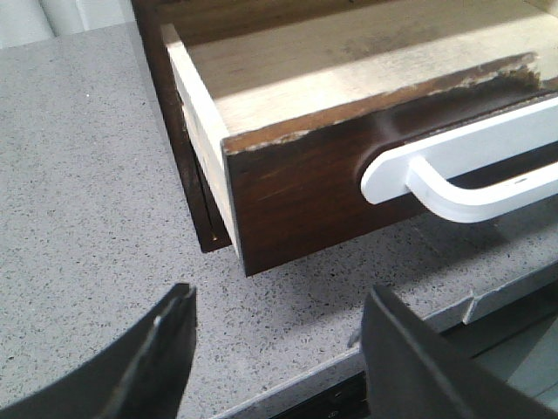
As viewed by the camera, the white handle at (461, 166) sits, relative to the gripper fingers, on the right.
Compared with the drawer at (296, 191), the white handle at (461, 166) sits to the right in the photo.
